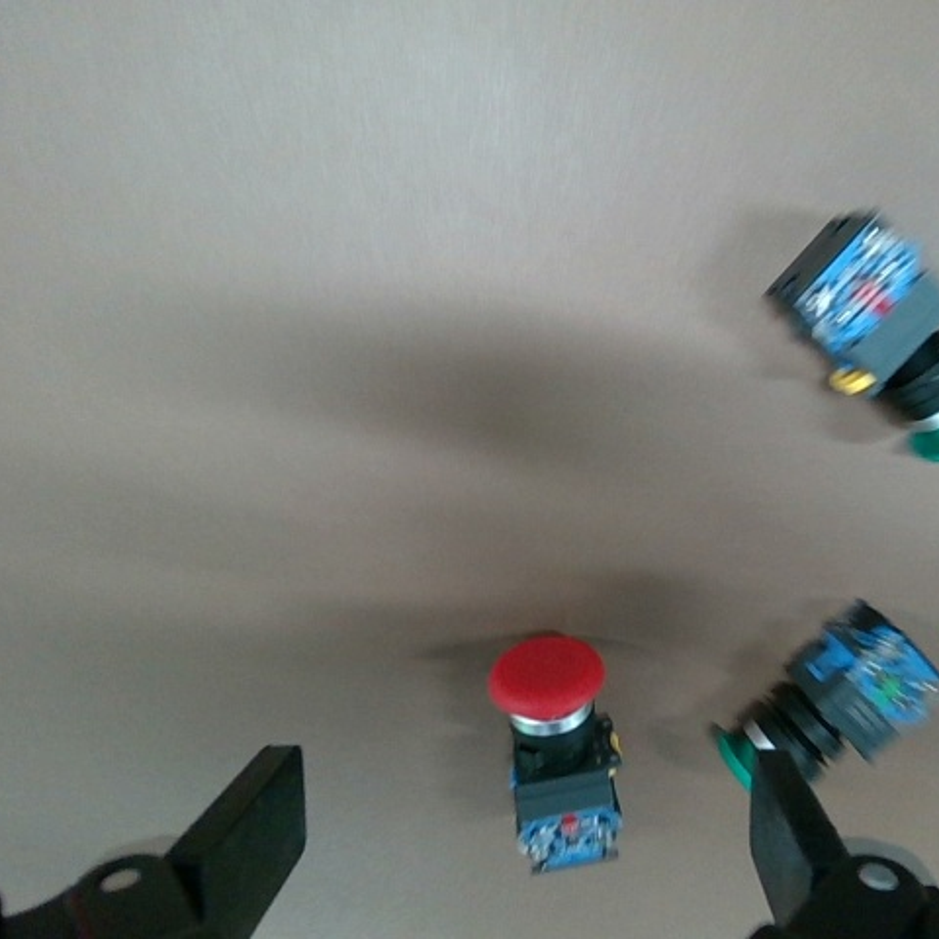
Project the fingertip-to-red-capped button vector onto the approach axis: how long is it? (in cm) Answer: 8.9 centimetres
